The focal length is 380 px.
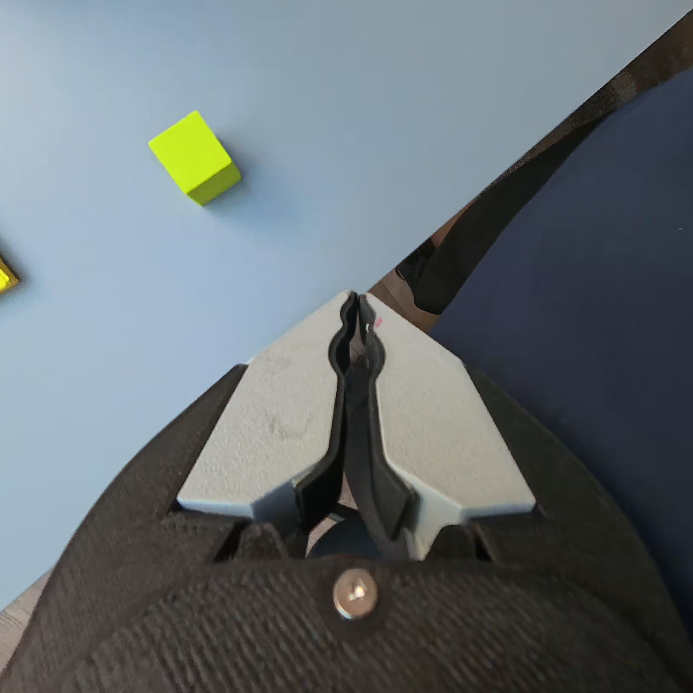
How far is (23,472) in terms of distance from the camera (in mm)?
204

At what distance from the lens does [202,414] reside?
0.084 m

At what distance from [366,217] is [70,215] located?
14.7 cm

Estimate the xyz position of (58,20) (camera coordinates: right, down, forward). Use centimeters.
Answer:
(-13.4, -15.2, 17.3)

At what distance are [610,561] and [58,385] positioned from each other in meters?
0.235

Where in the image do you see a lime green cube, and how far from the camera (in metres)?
[195, 157], 0.164 metres

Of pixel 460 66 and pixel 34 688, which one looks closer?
pixel 34 688

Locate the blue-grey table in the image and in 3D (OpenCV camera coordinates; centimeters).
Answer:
[348,53], at (0.1, -14.9, 18.4)

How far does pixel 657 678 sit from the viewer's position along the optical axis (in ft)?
0.146

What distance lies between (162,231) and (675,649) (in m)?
0.220

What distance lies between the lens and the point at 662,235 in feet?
0.352

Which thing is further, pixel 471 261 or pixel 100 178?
pixel 471 261

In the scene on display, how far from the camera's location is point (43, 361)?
0.196 m

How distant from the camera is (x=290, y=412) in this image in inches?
3.27

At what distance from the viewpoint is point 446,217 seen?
0.656 ft

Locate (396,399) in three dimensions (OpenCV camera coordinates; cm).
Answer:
(1.1, 1.2, 8.6)

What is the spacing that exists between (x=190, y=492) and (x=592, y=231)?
0.484 feet

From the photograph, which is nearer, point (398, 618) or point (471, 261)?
point (398, 618)

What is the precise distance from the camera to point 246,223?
193mm
